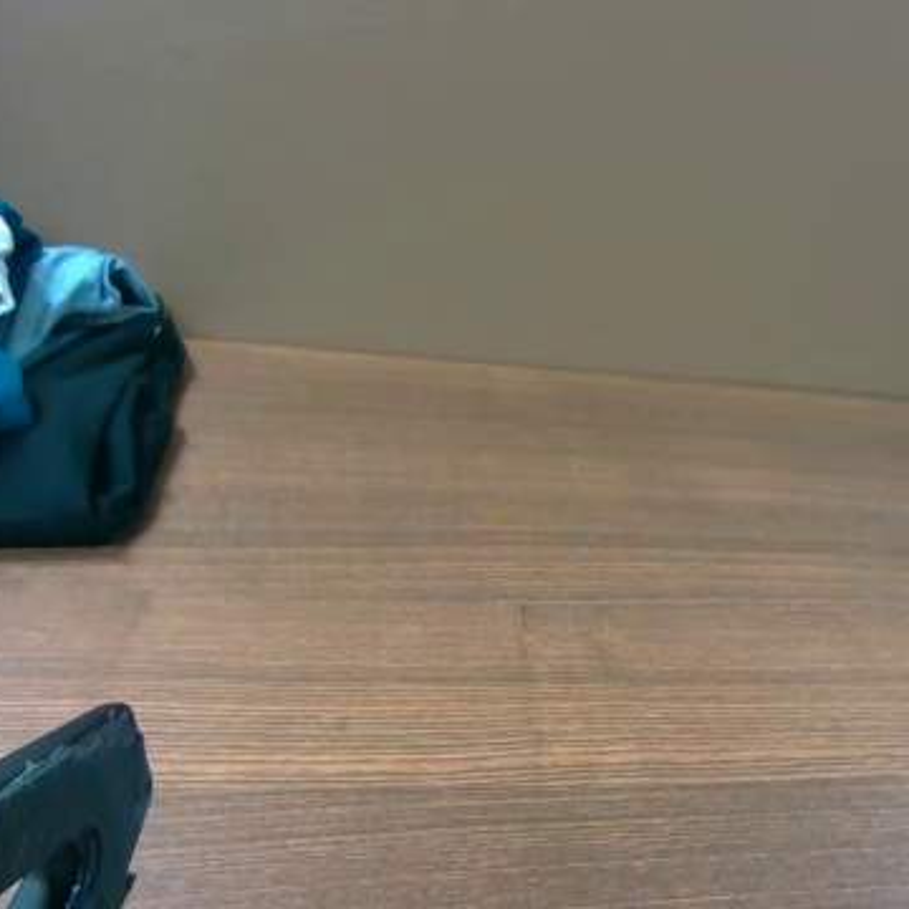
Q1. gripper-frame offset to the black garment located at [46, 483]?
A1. left by 220 mm, then down by 95 mm, then forward by 243 mm

